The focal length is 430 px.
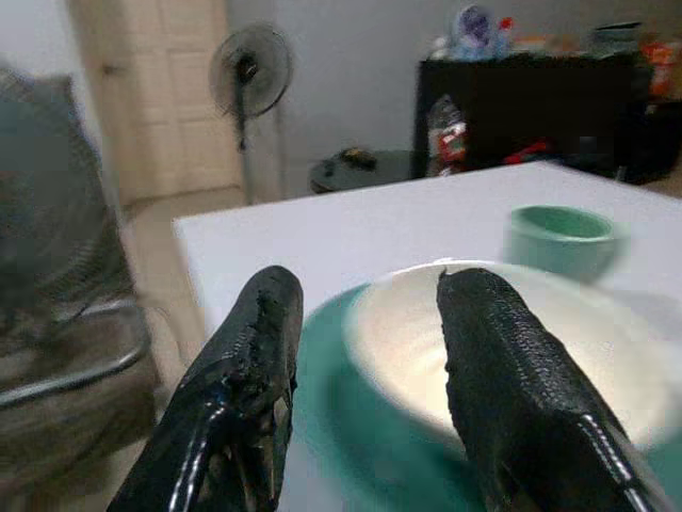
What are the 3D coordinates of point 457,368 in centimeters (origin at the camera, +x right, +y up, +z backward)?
(2.2, -2.2, -8.1)

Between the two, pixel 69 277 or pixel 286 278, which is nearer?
pixel 286 278

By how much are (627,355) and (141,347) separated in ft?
2.52

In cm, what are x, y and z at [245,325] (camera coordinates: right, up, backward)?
(-1.5, -1.2, -6.9)

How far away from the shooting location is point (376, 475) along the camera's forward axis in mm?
215

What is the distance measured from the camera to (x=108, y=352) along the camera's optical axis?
2.564 feet

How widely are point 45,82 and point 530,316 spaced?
108.5cm

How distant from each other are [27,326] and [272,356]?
93.6cm

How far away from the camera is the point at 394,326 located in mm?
267

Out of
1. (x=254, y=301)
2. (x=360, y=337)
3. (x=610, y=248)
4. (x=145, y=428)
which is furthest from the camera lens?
(x=145, y=428)

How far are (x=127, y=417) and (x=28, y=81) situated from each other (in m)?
0.67

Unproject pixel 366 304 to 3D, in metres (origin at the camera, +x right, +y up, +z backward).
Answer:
(0.015, -0.032, -0.262)

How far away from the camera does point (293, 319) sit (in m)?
0.08

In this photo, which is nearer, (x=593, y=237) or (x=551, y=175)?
(x=593, y=237)

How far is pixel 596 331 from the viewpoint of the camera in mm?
263

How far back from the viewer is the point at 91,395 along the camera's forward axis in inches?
27.96

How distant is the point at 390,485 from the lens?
0.21m

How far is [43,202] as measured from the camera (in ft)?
2.73

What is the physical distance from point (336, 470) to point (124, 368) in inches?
26.27

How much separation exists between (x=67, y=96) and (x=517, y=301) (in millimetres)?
1089

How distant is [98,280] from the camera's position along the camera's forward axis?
2.969 feet

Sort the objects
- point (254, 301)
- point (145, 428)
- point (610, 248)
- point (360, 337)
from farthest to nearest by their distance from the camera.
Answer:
point (145, 428) → point (610, 248) → point (360, 337) → point (254, 301)
